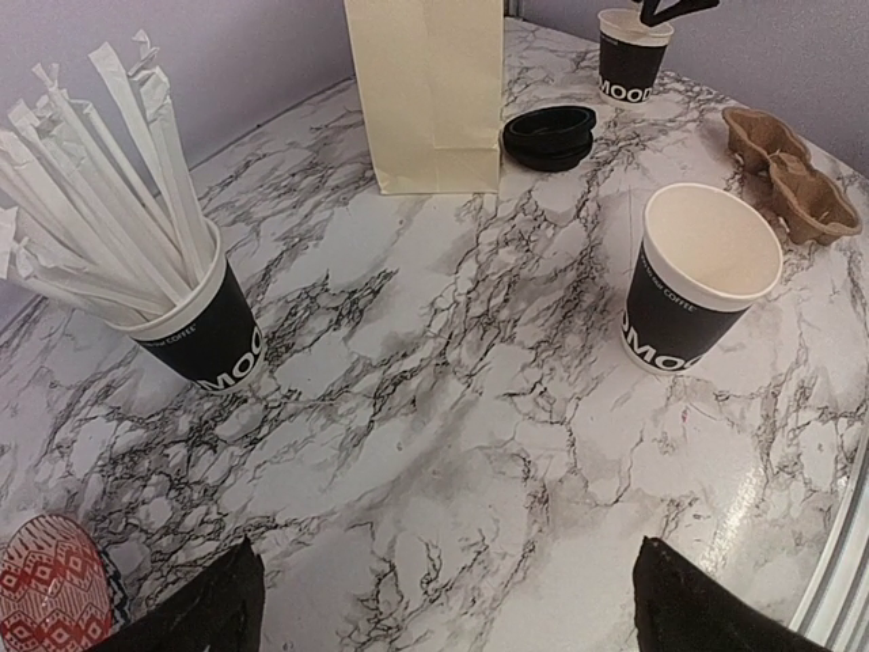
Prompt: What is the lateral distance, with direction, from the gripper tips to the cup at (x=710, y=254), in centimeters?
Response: 17.1 centimeters right

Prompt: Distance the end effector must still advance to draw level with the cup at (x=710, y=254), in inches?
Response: 7.6 inches

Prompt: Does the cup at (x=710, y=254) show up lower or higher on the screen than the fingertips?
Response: higher

